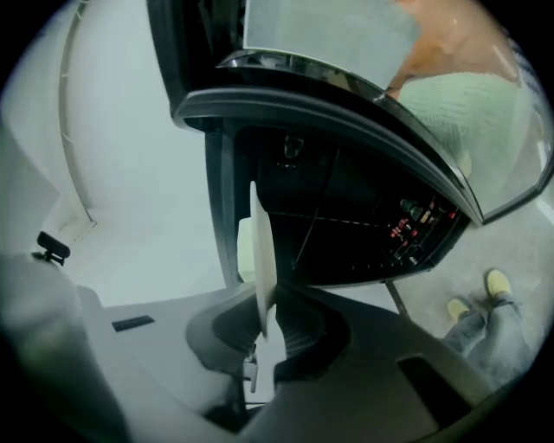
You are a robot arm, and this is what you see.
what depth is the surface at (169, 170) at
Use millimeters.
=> About 568 mm from the camera.
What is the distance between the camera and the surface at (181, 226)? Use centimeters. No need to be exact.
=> Roughly 80 cm.
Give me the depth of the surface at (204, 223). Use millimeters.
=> Maybe 794 mm.
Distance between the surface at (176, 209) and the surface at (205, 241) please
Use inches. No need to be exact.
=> Roughly 11 in in a straight line.
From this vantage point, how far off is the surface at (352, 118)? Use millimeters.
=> About 64 mm.
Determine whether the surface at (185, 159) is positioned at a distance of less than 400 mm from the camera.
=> no
